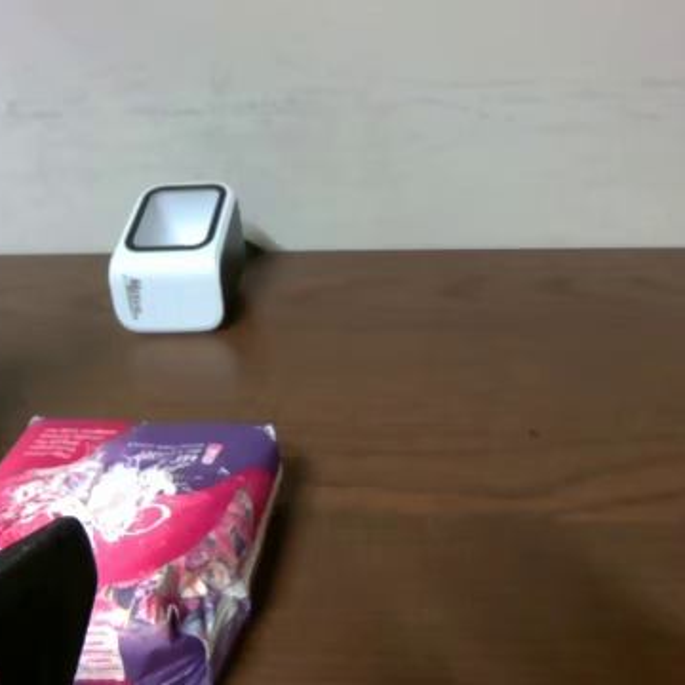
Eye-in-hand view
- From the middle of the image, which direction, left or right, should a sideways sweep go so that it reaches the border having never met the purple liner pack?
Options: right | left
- right
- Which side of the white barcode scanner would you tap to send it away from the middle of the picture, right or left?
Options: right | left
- right
